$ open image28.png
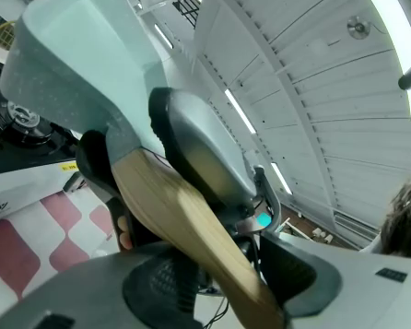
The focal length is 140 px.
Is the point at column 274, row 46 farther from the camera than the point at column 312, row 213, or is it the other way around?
The point at column 312, row 213.

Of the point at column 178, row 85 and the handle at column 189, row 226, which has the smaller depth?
The handle at column 189, row 226.

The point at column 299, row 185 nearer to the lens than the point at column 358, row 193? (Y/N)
N.

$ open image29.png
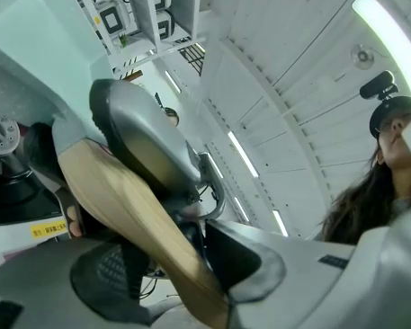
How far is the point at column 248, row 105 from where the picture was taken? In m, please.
About 2.63 metres.

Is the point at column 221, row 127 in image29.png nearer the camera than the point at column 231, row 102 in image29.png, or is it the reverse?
The point at column 231, row 102 in image29.png.

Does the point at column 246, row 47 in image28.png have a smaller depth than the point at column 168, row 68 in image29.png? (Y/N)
Y.

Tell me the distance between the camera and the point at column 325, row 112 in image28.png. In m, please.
About 1.50 metres.

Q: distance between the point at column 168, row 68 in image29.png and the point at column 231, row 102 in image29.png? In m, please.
About 3.58 metres.

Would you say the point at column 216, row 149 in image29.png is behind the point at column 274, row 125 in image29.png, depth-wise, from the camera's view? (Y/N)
Y.

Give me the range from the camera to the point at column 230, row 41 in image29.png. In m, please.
About 1.86 metres.

